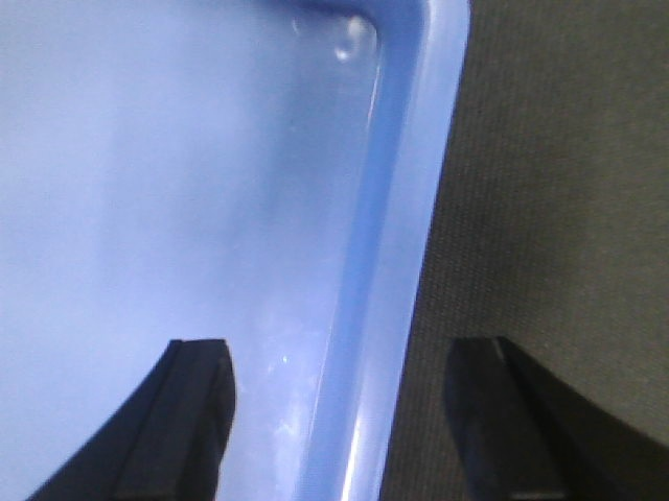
Is point (597, 368) or is point (540, 410) the farther one from the camera?

Point (597, 368).

What distance is point (62, 218) from the camera at? Round it. Say it as you would aloud.

Nineteen centimetres.

Checking: how far is point (91, 241) from my camera right now? Round it. Say it as you would aloud.

Nineteen centimetres.

camera to point (7, 437) distance pls
Round it. Say it as you would aloud.

Eighteen centimetres.

Compute the depth of point (402, 237) in camera coordinates. Round it. Say it as you would aloud.

Eighteen centimetres.

Where along the depth axis is point (253, 46), counting from the camera? Round it. Say it as you would aloud.

Eighteen centimetres.

